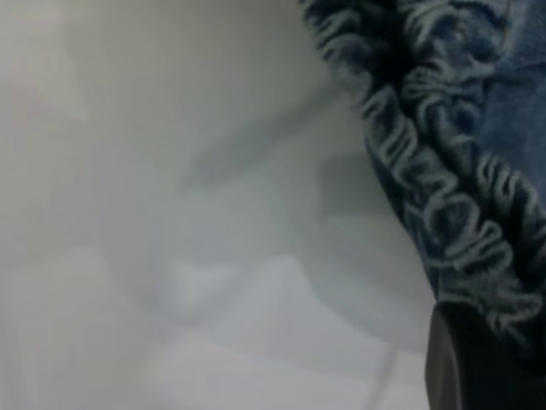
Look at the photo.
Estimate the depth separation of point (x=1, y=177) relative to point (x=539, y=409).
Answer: roughly 5.7 cm
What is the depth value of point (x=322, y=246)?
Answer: roughly 16.6 cm
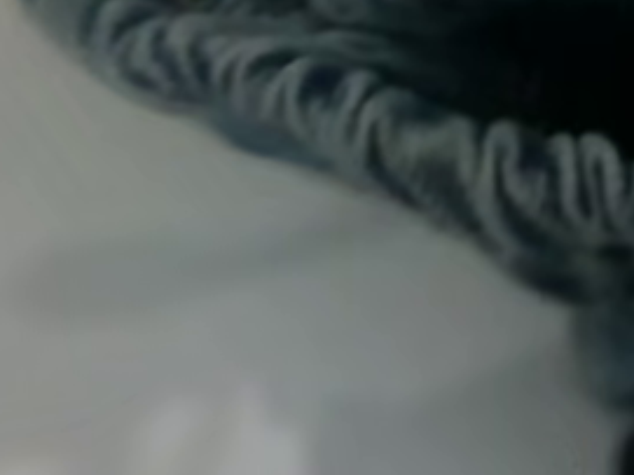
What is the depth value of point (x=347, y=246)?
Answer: roughly 21.6 cm
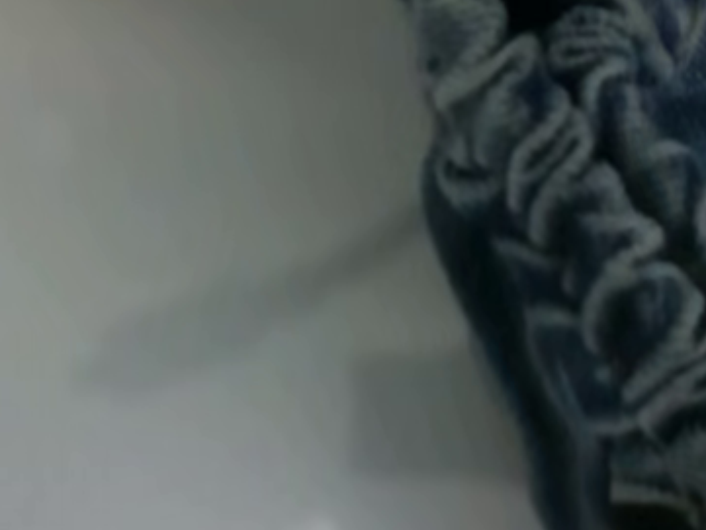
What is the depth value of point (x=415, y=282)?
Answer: roughly 17.4 cm
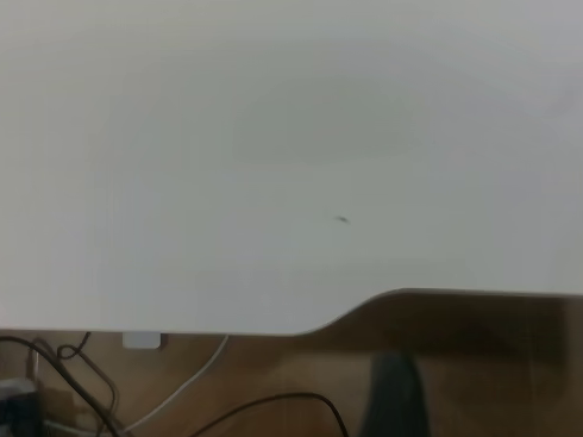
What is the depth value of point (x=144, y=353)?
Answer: roughly 105.2 cm
